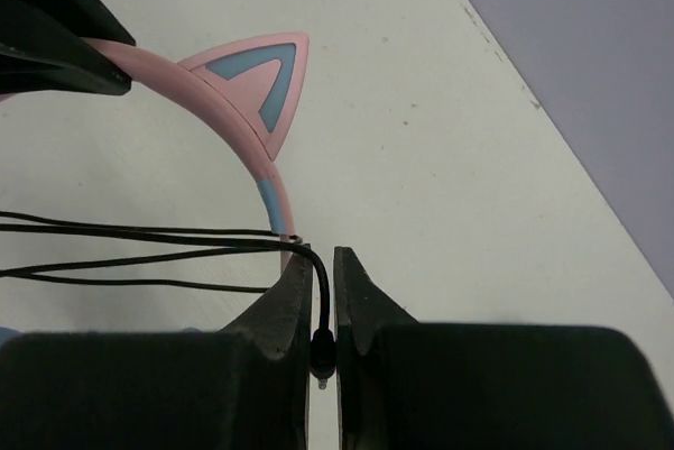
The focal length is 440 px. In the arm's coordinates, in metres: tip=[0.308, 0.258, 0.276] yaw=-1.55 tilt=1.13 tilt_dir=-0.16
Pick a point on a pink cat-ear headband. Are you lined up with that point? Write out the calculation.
Pink cat-ear headband: at (242, 85)
Spot straight below the gripper: (211, 283)
Error right in the image ≈ -0.025 m, after correcting for the viewing angle (in raw pixels, the point is right of the landing spot)
Error up in the image ≈ 0.068 m
Image right, in the arm's axes = (cos(yaw), sin(yaw)) = (cos(-1.55), sin(-1.55)) = (0.021, -1.000)
Image up, in the arm's axes = (-sin(yaw), cos(yaw)) = (1.000, 0.021)
Move = error right * image right + error up * image up = -0.025 * (0.021, -1.000) + 0.068 * (1.000, 0.021) = (0.067, 0.026) m
Target = tip + move = (0.308, 0.258) + (0.067, 0.026) = (0.375, 0.284) m
Length of the move = sqrt(0.067^2 + 0.026^2) = 0.072 m
Lined up (within 0.02 m)? 0.072 >= 0.02, so no
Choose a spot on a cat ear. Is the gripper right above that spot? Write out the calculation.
Cat ear: at (259, 71)
Spot straight below the gripper: (211, 283)
Error right in the image ≈ -0.019 m, after correcting for the viewing angle (in raw pixels, the point is right of the landing spot)
Error up in the image ≈ 0.073 m
Image right, in the arm's axes = (cos(yaw), sin(yaw)) = (cos(-1.55), sin(-1.55)) = (0.021, -1.000)
Image up, in the arm's axes = (-sin(yaw), cos(yaw)) = (1.000, 0.021)
Move = error right * image right + error up * image up = -0.019 * (0.021, -1.000) + 0.073 * (1.000, 0.021) = (0.073, 0.021) m
Target = tip + move = (0.308, 0.258) + (0.073, 0.021) = (0.381, 0.279) m
Length of the move = sqrt(0.073^2 + 0.021^2) = 0.076 m
Lined up (within 0.02 m)? 0.076 >= 0.02, so no
